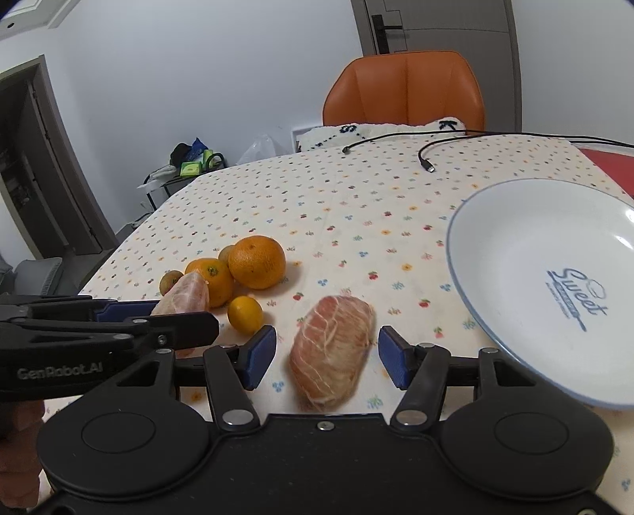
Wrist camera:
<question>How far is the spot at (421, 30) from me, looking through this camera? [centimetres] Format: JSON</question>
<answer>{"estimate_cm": 111.8}</answer>
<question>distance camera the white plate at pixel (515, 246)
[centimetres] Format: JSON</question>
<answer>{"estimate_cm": 18.6}</answer>
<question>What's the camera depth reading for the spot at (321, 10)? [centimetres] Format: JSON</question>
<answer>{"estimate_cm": 114.2}</answer>
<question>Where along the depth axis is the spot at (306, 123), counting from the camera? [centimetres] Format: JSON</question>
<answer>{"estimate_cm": 159.2}</answer>
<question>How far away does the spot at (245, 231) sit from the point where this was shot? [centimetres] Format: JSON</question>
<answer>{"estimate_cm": 30.6}</answer>
